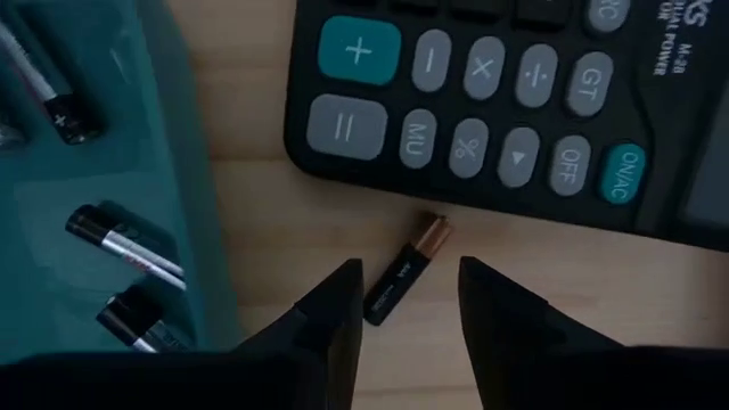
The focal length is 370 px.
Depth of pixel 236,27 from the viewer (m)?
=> 0.118 m
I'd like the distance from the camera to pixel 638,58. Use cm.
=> 9.6 cm
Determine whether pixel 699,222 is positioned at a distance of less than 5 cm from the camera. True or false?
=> false
